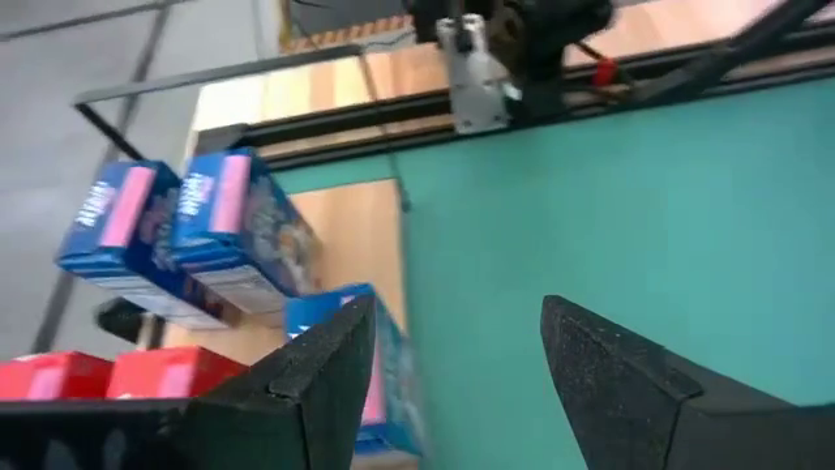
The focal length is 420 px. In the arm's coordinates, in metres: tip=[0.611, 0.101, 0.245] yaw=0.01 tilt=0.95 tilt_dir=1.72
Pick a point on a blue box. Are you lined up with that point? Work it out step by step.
Blue box: pixel (385, 379)
Going straight down, the gripper lands at: (497, 443)
Gap right in the image ≈ -0.042 m
Gap up in the image ≈ 0.006 m
Image right, in the arm's axes = (cos(yaw), sin(yaw)) = (cos(0.01), sin(0.01)) = (1.000, 0.010)
Image up, in the arm's axes = (-sin(yaw), cos(yaw)) = (-0.010, 1.000)
Move = gap right × image right + gap up × image up = -0.042 × (1.000, 0.010) + 0.006 × (-0.010, 1.000) = (-0.042, 0.006) m
Goal = tip + move = (0.611, 0.101) + (-0.042, 0.006) = (0.569, 0.107) m
Length of the move = √((-0.042)² + 0.006²) = 0.042 m
Lined up (within 0.02 m)? 0.042 ≥ 0.02, so no
